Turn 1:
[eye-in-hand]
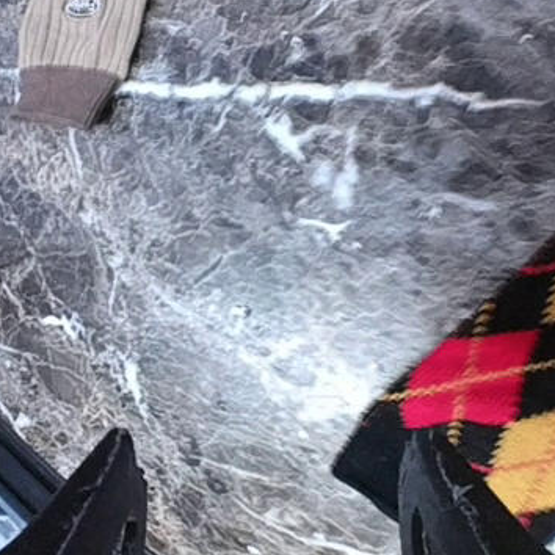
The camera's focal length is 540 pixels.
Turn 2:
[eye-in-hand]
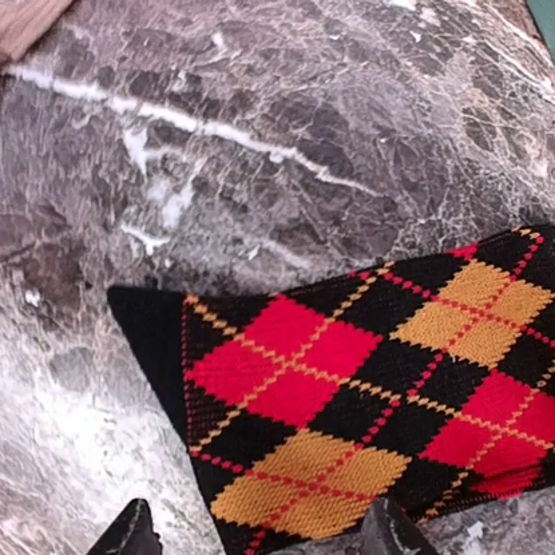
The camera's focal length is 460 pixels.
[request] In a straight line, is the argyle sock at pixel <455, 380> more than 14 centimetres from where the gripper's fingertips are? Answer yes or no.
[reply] No
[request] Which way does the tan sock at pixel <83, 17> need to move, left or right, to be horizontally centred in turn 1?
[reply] right
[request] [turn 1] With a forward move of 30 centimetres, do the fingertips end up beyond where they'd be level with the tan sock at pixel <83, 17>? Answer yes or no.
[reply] Yes
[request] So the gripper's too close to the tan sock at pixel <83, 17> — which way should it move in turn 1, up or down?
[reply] down
